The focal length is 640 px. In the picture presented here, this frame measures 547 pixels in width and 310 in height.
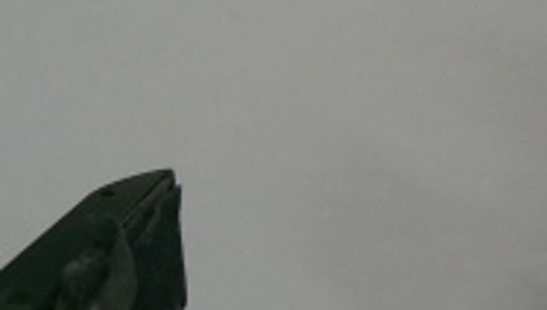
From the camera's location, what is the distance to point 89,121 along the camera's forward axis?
9.64 inches

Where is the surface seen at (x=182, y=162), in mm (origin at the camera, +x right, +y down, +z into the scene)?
(-28, 2, 215)

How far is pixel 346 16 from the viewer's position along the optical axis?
0.22 meters

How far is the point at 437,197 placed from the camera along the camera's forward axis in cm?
16.8

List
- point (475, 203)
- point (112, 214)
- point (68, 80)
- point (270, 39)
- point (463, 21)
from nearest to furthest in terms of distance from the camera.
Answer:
point (112, 214) → point (475, 203) → point (463, 21) → point (270, 39) → point (68, 80)

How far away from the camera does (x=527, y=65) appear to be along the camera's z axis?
176 mm

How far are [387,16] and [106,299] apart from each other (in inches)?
6.19

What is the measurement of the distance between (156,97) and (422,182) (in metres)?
0.11

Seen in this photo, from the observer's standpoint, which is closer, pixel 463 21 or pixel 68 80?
pixel 463 21

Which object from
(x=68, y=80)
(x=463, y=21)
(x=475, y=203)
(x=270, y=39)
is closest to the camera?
(x=475, y=203)

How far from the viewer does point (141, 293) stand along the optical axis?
84mm

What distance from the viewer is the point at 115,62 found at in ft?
0.84

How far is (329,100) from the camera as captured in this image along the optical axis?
201 millimetres

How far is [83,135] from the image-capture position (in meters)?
0.24

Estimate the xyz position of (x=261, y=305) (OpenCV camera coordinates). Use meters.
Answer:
(-0.003, 0.041, 0.176)

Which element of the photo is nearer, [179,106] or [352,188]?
[352,188]

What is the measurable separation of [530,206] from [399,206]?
3.5 cm

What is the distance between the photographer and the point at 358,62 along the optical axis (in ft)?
0.67

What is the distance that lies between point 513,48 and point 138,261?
0.453 feet

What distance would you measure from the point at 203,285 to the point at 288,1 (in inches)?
4.16

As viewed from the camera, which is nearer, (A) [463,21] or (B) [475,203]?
(B) [475,203]

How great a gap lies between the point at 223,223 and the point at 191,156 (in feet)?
0.10

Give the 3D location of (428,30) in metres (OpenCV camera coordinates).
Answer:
(0.049, -0.040, 0.198)
